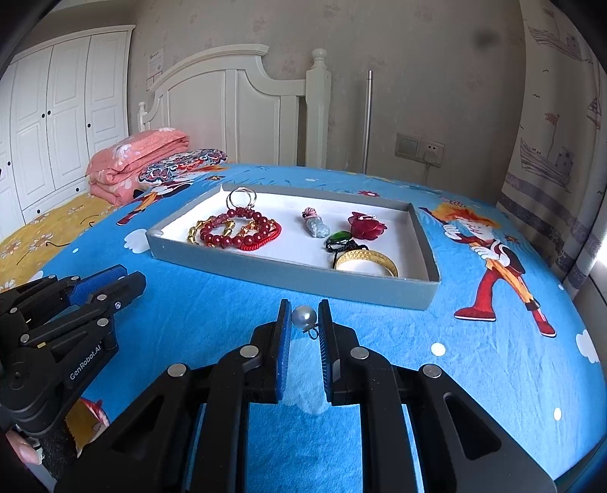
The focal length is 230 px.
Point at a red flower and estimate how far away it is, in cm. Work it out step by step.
Location: (365, 226)
Edge pixels: (349, 222), (382, 232)
Apparent span = sqrt((382 - 349)**2 + (232 - 222)**2) = 34 px
Physical span ~ 4.0 cm
Distance from the camera = focal length * physical span / apparent span = 230 * 4.0 / 34 = 27.1 cm
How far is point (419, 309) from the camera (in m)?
0.177
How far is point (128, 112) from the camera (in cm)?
139.6
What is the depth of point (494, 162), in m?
0.568
